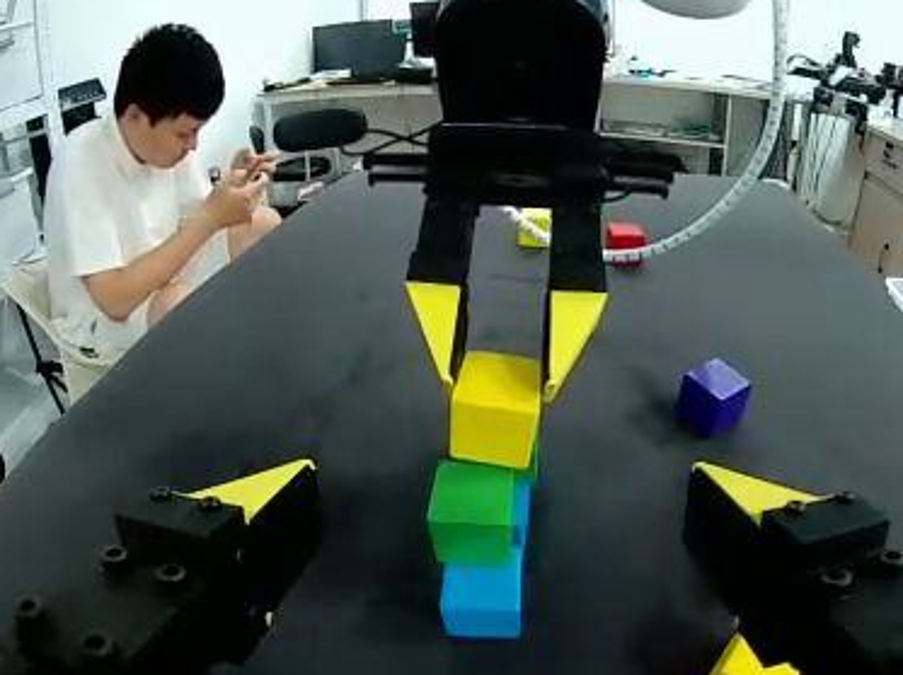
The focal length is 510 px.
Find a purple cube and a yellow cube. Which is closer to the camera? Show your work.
Purple cube: at (715, 395), depth: about 26.4 cm
Yellow cube: at (495, 405), depth: about 17.4 cm
Compare the depths: 17.4 < 26.4
Answer: yellow cube
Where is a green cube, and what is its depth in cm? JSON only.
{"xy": [473, 492], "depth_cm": 18.1}
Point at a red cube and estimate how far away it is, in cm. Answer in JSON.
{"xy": [630, 231], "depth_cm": 47.3}
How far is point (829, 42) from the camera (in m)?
2.336
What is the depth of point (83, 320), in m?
0.868
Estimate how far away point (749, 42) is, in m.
2.504
